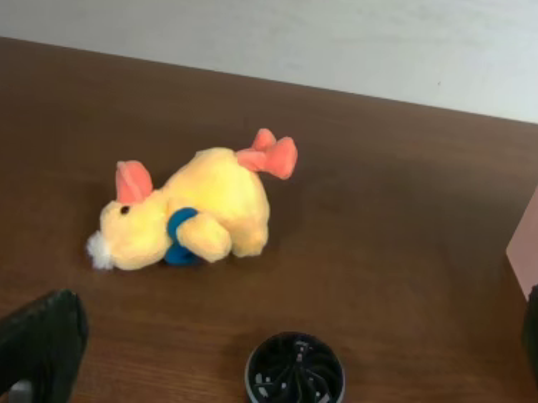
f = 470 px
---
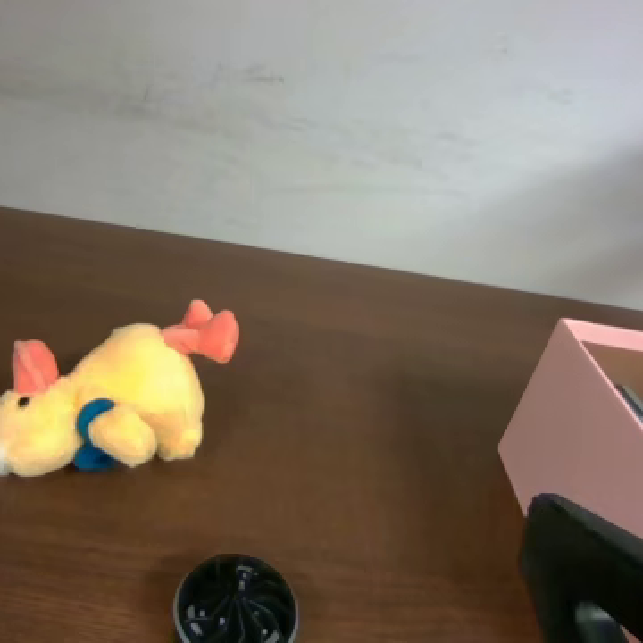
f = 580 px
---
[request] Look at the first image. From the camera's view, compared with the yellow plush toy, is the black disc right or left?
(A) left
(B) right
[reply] (B)
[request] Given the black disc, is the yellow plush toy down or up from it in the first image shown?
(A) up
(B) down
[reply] (A)
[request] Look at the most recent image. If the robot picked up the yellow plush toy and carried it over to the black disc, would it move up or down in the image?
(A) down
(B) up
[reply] (A)
